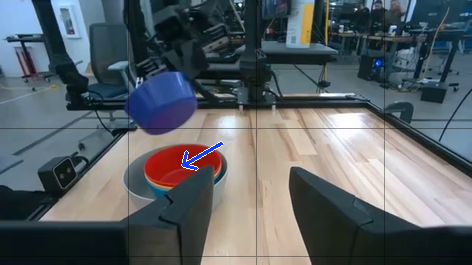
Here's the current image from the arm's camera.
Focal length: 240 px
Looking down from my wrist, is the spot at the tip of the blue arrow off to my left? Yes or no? Yes.
